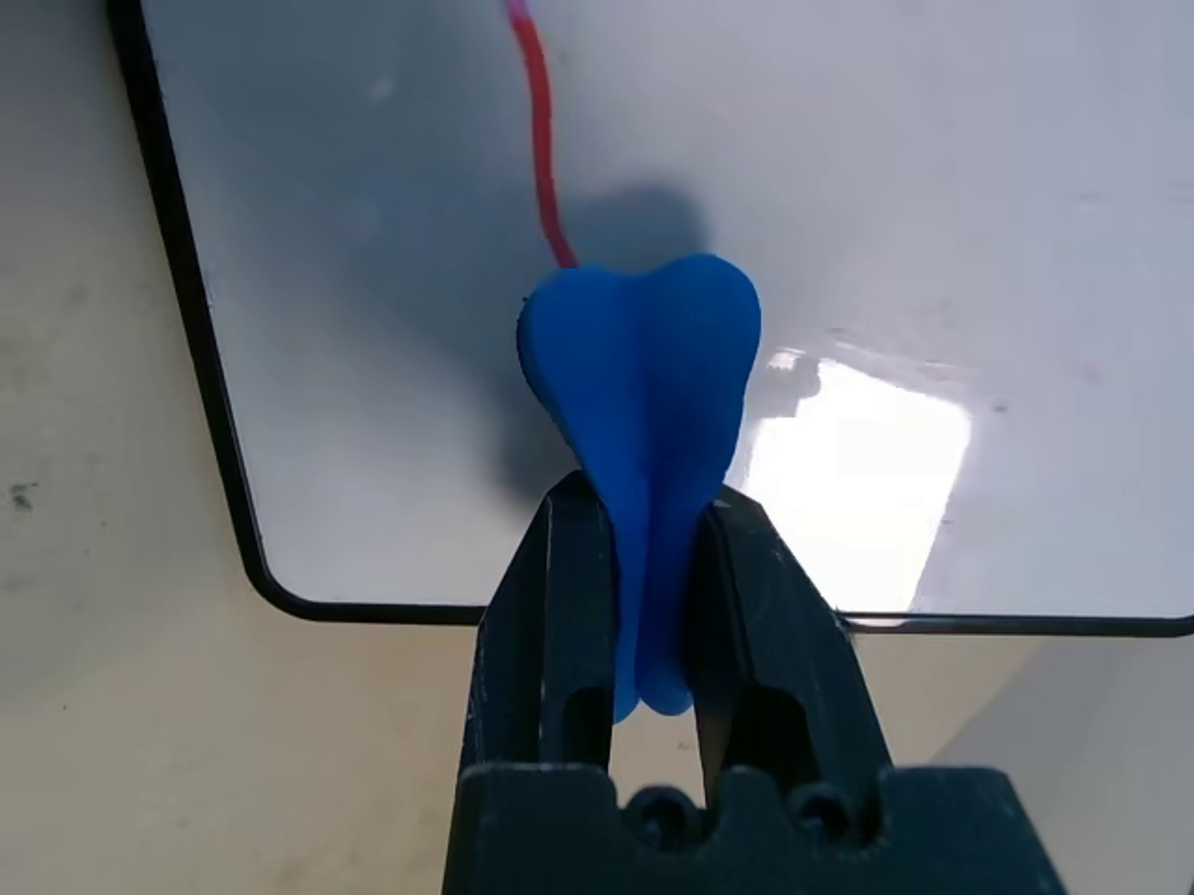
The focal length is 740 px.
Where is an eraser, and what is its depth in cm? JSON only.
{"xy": [642, 403], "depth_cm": 10.5}
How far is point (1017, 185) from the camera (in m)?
0.120
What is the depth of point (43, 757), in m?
0.164
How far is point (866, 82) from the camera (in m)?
0.113
